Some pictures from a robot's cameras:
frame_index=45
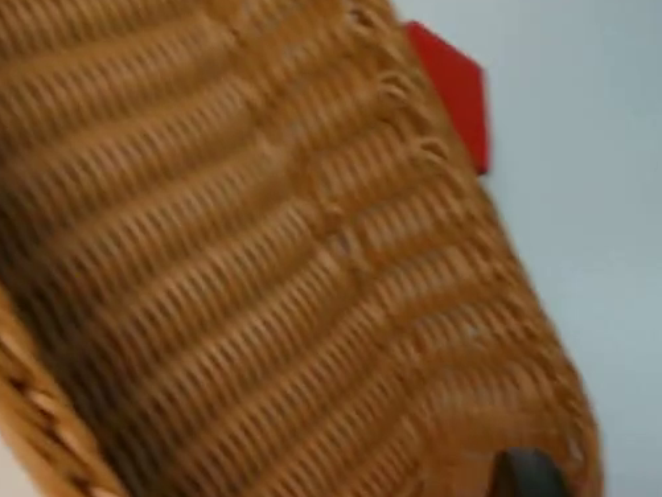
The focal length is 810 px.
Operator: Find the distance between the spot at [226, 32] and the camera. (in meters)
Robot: It's 0.308 meters away.
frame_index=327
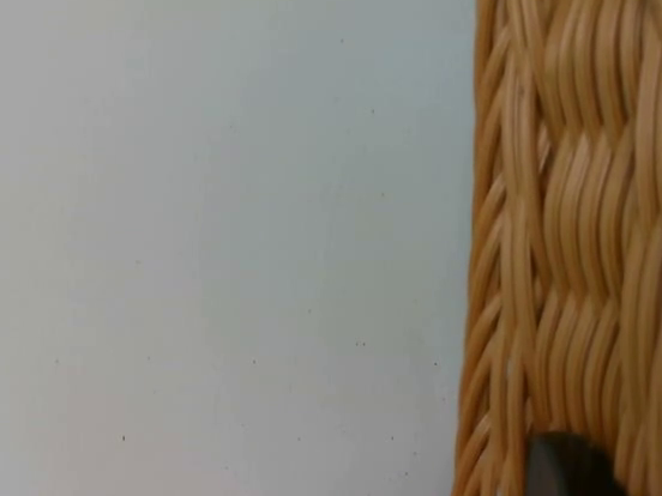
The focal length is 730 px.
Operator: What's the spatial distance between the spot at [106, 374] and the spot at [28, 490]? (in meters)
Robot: Somewhere around 0.037 meters.
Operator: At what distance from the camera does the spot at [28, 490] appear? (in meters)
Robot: It's roughly 0.203 meters from the lens.
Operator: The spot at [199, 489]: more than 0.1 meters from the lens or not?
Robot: Yes
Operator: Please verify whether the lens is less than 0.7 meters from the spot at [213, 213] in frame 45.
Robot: Yes
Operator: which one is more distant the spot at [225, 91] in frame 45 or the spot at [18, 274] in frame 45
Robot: The spot at [225, 91] in frame 45 is more distant.
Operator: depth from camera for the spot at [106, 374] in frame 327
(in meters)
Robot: Its depth is about 0.216 meters.
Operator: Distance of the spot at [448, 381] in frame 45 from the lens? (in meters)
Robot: 0.323 meters or so.
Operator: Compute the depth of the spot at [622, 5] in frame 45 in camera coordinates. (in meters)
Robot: Roughly 0.600 meters from the viewpoint.
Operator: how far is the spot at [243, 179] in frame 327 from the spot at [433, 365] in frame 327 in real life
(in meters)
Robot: 0.099 meters
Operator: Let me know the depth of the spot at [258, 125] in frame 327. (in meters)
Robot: Maybe 0.249 meters.
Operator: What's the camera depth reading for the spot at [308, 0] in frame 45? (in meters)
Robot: Approximately 0.312 meters.
